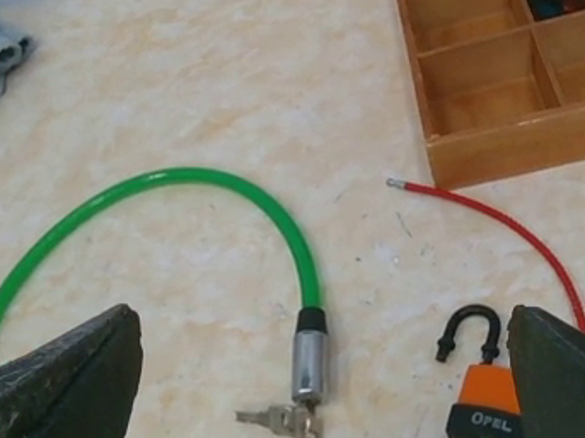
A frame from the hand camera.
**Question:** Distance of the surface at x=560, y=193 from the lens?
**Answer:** About 42.0 cm.

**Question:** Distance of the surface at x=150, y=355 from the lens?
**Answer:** About 45.3 cm.

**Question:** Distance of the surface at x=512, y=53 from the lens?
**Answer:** About 46.6 cm.

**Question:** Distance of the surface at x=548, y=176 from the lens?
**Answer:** About 43.0 cm.

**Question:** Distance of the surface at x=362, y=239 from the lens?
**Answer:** About 45.1 cm.

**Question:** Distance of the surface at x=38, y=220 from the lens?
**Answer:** About 57.6 cm.

